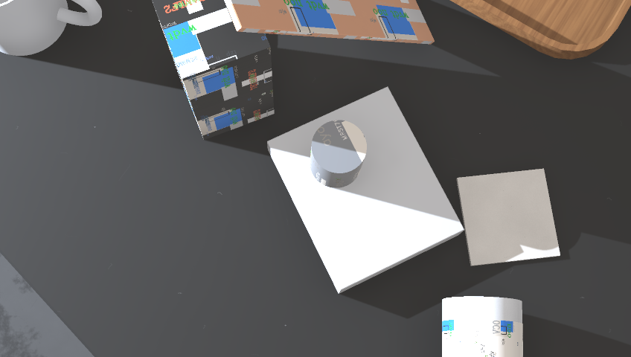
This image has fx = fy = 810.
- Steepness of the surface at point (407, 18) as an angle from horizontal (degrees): 43
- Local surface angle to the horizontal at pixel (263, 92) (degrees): 90
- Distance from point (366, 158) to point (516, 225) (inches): 5
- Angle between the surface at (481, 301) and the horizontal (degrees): 14
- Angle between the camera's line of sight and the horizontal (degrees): 76
